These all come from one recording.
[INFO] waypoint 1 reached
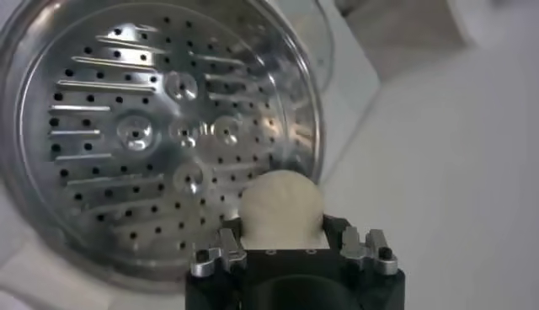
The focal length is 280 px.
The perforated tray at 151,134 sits 297mm from the camera.
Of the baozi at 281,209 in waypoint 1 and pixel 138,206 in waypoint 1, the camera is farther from pixel 138,206 in waypoint 1.
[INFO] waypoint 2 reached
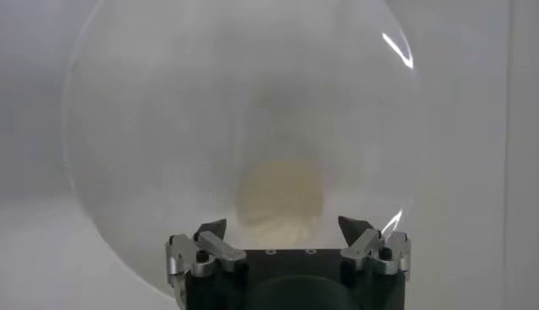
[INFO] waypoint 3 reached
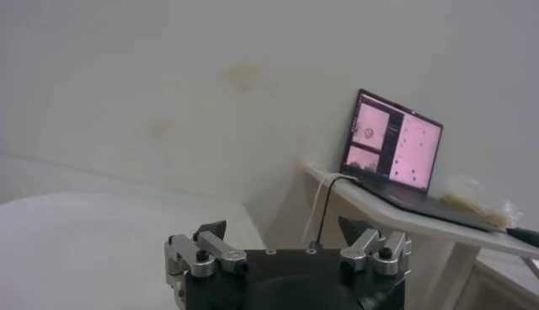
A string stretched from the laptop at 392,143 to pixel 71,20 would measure 897mm.
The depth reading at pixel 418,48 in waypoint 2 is 298mm.
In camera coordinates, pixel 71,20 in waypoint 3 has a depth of 582mm.
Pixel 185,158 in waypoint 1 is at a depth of 316mm.
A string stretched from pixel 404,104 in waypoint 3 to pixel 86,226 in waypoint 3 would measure 908mm.
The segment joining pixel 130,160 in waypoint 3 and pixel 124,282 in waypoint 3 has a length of 390mm.
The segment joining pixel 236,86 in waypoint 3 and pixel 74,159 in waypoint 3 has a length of 409mm.
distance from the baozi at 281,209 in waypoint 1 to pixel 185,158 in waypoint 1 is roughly 142mm
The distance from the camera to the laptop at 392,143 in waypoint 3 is 885mm.
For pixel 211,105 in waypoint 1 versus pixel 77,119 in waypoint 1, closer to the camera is pixel 77,119 in waypoint 1.
